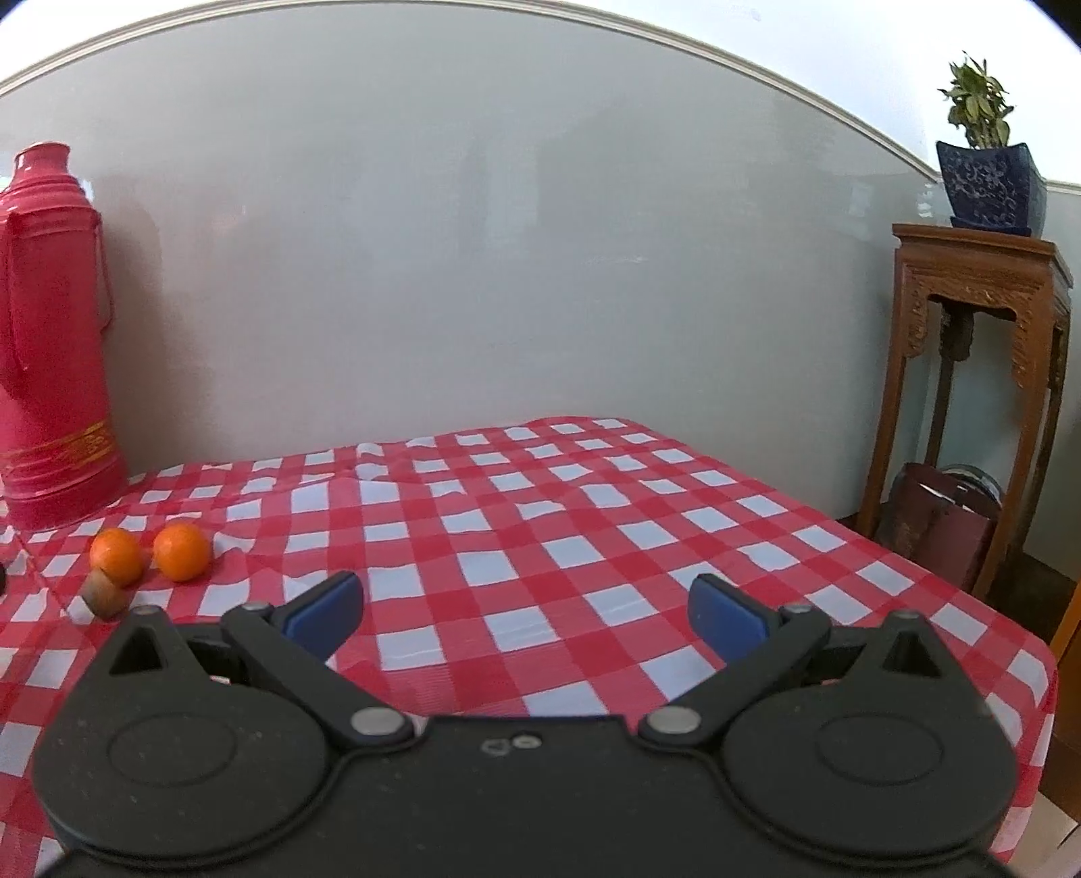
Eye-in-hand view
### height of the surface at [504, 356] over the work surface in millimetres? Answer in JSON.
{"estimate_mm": 78}

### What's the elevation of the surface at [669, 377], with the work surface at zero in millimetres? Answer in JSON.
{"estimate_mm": 41}

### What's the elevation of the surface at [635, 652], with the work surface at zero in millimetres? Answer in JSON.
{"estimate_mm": 0}

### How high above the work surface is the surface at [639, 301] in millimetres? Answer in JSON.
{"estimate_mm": 142}

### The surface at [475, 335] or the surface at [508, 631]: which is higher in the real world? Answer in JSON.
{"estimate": "surface at [475, 335]"}

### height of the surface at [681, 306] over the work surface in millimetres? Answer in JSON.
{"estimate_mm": 138}

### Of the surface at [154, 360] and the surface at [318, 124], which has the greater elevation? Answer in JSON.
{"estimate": "surface at [318, 124]"}

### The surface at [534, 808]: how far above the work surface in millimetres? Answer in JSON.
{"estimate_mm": 113}

